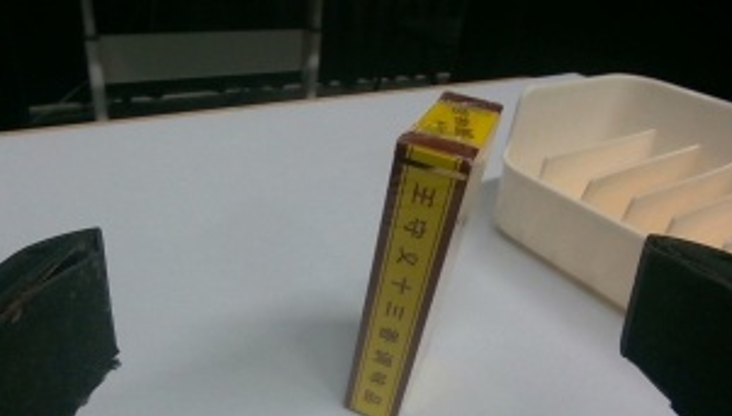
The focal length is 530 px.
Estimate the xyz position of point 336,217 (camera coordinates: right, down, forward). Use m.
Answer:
(-0.020, 0.007, 0.354)

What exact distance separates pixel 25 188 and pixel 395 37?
2058 millimetres

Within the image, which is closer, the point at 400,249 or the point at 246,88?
the point at 400,249

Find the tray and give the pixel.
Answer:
[584, 227]

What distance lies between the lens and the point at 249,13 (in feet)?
6.409

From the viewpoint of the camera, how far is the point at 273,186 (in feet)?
1.250

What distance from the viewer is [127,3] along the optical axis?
1.682 metres

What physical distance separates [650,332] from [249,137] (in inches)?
15.82

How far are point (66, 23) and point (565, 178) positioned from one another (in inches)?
67.98

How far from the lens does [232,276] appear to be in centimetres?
28.6

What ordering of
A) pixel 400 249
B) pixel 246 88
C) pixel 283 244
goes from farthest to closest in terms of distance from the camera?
pixel 246 88
pixel 283 244
pixel 400 249

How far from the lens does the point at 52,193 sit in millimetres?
333

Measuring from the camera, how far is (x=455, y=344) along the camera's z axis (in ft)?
0.866

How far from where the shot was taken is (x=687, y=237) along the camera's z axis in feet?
0.954

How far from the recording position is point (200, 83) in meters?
2.142

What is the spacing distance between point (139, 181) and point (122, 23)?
1.591m

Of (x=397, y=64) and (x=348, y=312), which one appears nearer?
(x=348, y=312)

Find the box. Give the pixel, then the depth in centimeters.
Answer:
(412, 261), 17.6 centimeters

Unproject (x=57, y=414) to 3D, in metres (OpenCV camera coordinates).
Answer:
(-0.044, 0.030, 0.071)
